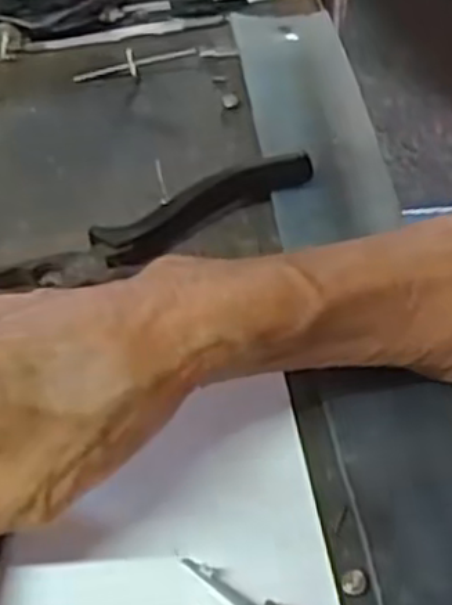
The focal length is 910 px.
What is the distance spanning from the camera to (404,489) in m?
0.28

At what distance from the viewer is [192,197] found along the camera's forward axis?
36.4cm

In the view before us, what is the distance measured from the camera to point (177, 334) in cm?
24.0

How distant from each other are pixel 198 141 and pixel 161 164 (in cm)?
2.5

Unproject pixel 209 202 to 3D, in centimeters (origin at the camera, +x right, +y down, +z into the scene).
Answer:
(-0.7, -4.0, 36.6)

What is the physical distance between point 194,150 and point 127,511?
183 millimetres

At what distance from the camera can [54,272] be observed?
13.85 inches

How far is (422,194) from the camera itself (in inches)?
55.56

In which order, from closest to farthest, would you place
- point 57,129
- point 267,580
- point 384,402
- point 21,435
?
point 21,435 → point 267,580 → point 384,402 → point 57,129

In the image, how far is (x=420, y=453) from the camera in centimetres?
29.0

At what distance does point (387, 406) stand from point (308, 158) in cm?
12.6

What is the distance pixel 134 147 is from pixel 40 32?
109 mm

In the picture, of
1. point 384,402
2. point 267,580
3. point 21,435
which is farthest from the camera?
point 384,402

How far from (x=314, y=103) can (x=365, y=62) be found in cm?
124.4

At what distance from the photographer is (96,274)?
13.44 inches

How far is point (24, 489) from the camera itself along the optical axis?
0.766 ft

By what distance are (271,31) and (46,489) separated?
31.3cm

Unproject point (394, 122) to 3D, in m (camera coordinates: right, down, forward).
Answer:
(0.307, -0.327, 1.642)

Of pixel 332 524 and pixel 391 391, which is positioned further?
pixel 391 391

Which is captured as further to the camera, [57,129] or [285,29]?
[285,29]

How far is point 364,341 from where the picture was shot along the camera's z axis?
28.0 cm

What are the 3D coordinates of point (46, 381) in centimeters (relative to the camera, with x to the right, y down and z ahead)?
(-4.5, 2.0, 23.1)

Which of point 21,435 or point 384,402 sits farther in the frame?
point 384,402
